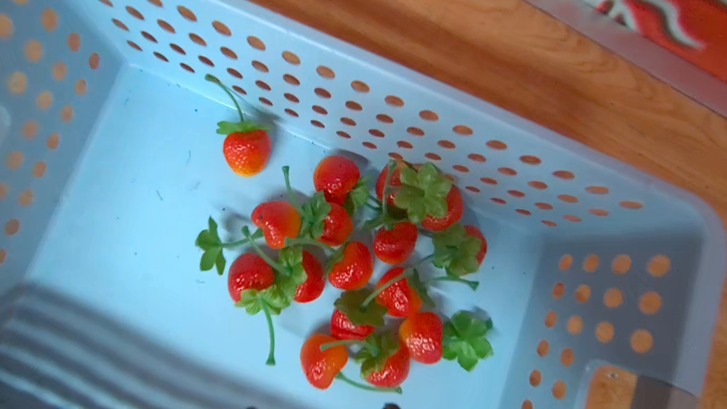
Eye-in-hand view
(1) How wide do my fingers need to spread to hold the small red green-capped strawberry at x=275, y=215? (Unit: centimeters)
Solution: ~2.1 centimeters
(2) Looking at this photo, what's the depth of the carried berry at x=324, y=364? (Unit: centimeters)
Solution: ~18.3 centimeters
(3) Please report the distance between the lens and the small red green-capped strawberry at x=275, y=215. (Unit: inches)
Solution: ~7.4 inches
